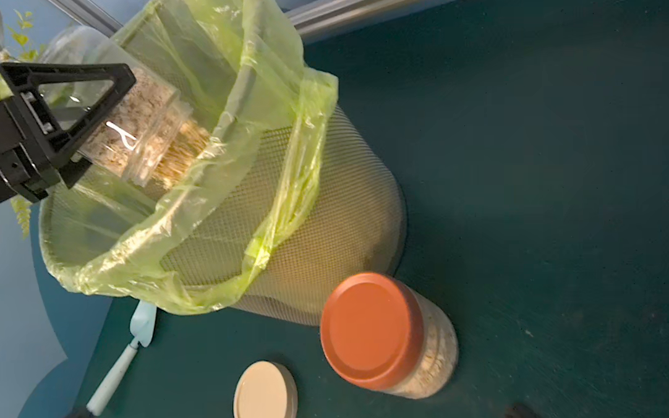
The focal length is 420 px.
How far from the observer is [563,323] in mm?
367

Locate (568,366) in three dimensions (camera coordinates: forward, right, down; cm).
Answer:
(35.4, 18.0, 11.5)

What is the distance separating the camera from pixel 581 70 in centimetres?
43.8

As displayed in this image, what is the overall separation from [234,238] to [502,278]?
0.26m

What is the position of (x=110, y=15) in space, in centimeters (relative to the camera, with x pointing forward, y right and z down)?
(74.0, -42.8, -34.5)

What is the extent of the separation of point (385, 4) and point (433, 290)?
333 mm

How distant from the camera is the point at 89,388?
68.6 cm

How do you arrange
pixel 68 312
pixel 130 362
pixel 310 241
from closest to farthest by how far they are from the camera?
pixel 310 241, pixel 130 362, pixel 68 312

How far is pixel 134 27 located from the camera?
0.39m

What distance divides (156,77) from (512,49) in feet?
1.27

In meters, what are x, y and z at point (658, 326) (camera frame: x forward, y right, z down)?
(0.336, 0.233, 0.079)

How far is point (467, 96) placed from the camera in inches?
19.47

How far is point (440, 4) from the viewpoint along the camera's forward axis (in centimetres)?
56.9

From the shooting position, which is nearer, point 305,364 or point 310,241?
point 310,241

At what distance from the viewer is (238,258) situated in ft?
0.95

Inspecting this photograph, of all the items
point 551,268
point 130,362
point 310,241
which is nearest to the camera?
point 310,241

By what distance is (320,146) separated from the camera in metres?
0.28

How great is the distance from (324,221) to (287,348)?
0.22 m

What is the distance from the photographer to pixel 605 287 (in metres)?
0.36

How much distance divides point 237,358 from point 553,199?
0.40 meters

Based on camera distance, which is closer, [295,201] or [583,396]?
[295,201]

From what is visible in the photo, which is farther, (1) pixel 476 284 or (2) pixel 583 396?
(1) pixel 476 284
